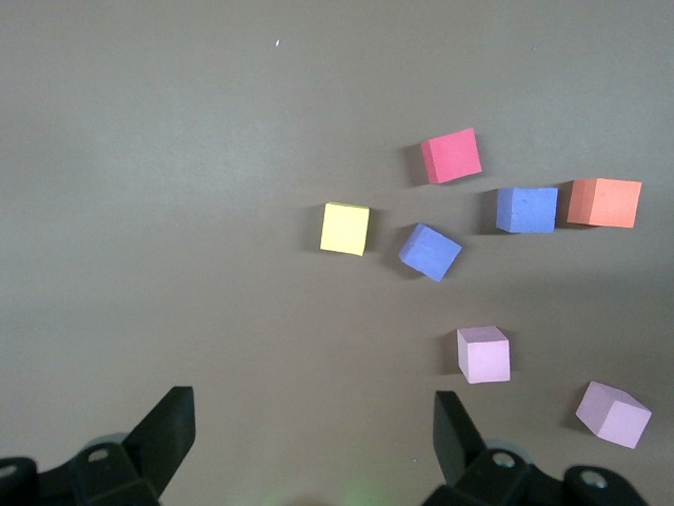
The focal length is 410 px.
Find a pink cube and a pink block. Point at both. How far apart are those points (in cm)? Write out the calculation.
Pink cube: pixel (612, 413), depth ≈ 59.5 cm
Pink block: pixel (450, 155), depth ≈ 54.1 cm
Gap across the image ≈ 44.5 cm
Depth gap = 59.5 - 54.1 = 5.4 cm
Straight-line distance = √(gap across the image² + depth gap²) = √(44.5² + 5.4²) = 44.8 cm
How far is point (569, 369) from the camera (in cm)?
64.7
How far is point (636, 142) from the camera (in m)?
0.587
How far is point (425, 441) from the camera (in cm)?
67.5
